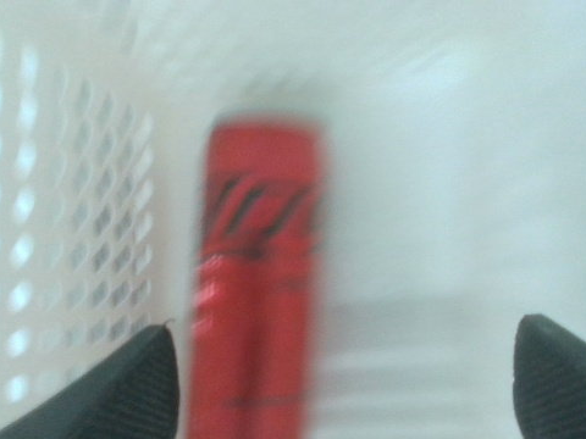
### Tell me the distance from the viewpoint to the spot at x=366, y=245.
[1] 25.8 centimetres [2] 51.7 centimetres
1

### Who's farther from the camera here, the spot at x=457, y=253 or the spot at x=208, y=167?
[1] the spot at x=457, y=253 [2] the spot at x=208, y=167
1

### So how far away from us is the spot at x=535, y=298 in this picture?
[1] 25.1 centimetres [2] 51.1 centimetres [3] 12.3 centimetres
1

